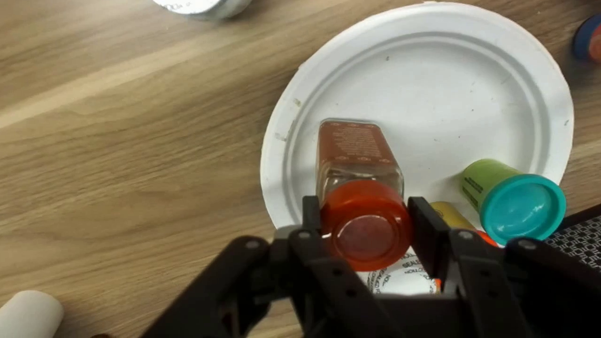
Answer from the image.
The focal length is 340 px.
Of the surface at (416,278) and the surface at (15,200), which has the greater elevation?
It's the surface at (416,278).
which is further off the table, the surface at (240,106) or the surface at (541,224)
It's the surface at (541,224).
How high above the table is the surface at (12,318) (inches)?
Its height is 1.2 inches.
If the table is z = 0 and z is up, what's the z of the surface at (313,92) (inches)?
Its height is 0.6 inches.
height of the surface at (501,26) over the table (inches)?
Its height is 0.8 inches.
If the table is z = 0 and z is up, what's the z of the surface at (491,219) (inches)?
Its height is 2.1 inches.
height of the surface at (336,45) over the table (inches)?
Its height is 0.8 inches.
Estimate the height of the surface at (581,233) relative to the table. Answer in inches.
It's 0.9 inches up.
